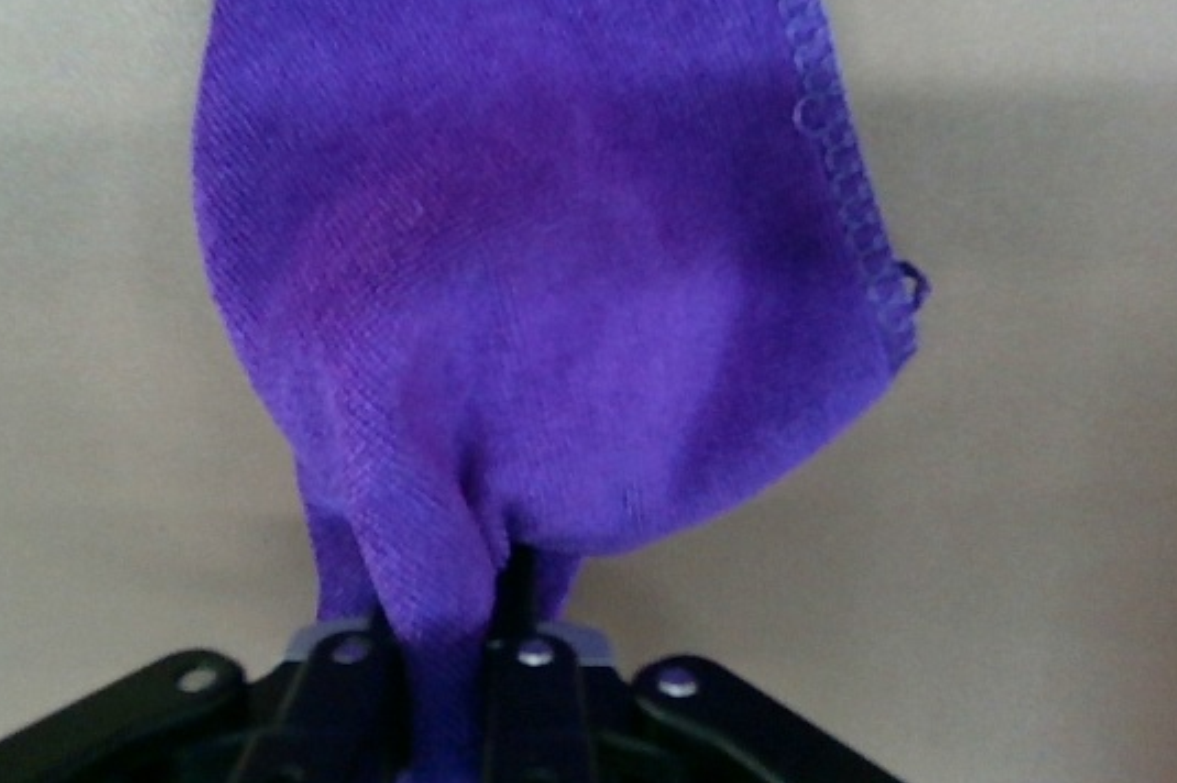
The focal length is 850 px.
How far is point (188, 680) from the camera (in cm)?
10.9
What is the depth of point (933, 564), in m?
0.163
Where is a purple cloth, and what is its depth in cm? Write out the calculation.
Pixel: (551, 265)
Edge pixels: (240, 357), (858, 154)
Size in pixels = √((858 - 240)² + (357 - 154)²) = 650 px
Real size ≈ 10.6 cm
Depth = focal length · real size / size in pixels = 850 · 10.6 / 650 = 13.9 cm
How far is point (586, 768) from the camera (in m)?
0.089
